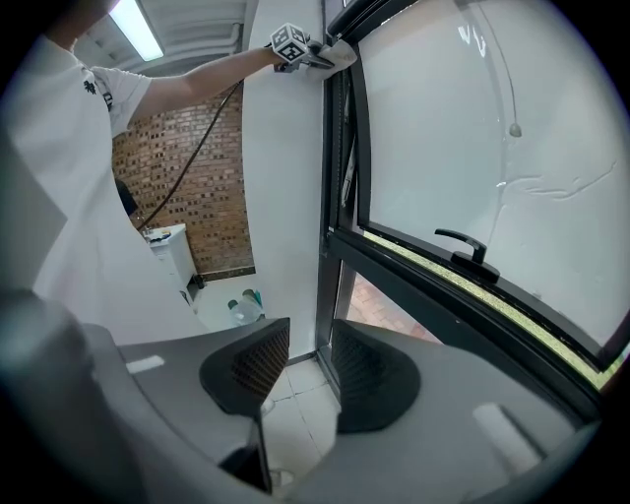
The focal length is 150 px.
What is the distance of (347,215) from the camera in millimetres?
498

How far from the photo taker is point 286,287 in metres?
0.604

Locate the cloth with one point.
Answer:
[339, 55]

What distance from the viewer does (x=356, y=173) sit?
0.446 m

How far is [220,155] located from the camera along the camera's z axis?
118.7cm

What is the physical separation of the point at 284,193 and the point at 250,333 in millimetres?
449

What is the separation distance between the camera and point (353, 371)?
3.06 inches

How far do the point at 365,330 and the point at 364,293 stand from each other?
64.66 inches

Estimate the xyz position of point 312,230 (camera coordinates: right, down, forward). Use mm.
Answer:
(-1, -62, 542)

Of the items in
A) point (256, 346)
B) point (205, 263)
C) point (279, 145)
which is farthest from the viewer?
point (205, 263)

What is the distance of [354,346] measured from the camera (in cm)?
7.8

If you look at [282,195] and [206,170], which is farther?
[206,170]

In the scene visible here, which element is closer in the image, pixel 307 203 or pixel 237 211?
pixel 307 203

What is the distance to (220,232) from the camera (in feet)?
4.831

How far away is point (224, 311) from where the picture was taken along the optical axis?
3.985 ft

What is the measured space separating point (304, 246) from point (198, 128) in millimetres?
1651

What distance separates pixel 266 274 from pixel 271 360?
49.0 centimetres

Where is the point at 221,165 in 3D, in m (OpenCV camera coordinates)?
(-0.907, -0.818, 1.235)
